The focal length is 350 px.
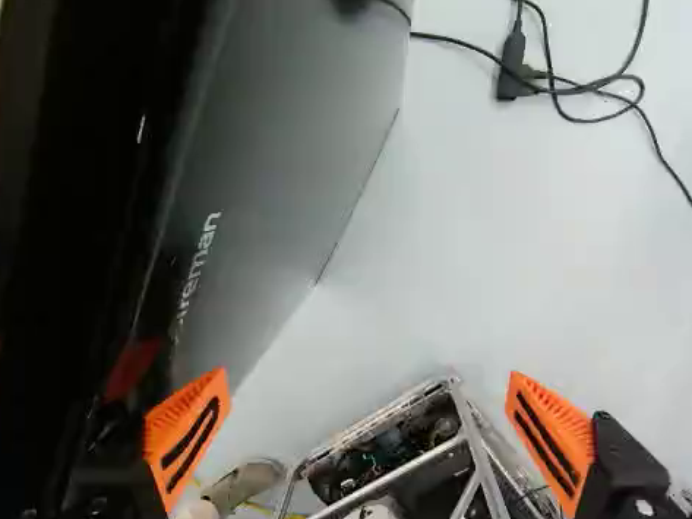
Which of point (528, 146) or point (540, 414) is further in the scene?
point (528, 146)

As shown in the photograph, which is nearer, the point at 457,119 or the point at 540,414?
the point at 540,414

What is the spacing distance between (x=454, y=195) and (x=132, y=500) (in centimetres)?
84.0

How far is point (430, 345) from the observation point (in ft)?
3.00

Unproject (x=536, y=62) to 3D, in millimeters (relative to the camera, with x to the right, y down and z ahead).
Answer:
(406, -418, 775)

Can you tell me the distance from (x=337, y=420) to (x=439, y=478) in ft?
1.42

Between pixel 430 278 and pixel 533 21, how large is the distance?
581 millimetres

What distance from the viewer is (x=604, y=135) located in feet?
2.58

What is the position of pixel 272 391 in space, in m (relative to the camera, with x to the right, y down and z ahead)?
(-0.212, 0.383, 0.985)

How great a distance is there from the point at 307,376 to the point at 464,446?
0.49 meters

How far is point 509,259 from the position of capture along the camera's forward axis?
856 millimetres

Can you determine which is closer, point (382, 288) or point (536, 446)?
point (536, 446)

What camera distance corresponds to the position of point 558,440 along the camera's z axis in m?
0.12

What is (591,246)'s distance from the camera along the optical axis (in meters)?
0.83

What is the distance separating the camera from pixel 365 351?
93.7 centimetres

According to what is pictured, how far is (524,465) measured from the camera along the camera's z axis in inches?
35.92

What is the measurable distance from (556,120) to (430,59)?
0.31m

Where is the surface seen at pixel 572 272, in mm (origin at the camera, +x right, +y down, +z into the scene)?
(570, 33, 848)

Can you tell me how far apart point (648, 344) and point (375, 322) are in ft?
2.40

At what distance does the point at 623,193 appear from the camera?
31.60 inches

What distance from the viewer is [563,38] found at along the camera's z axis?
0.76 meters
